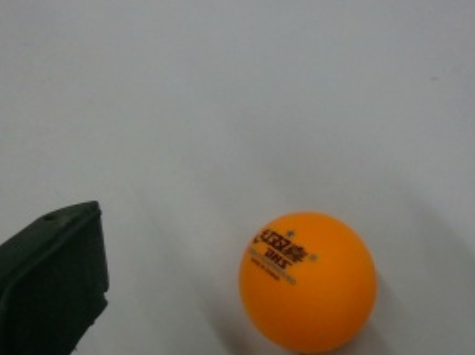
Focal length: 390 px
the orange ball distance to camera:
4 inches
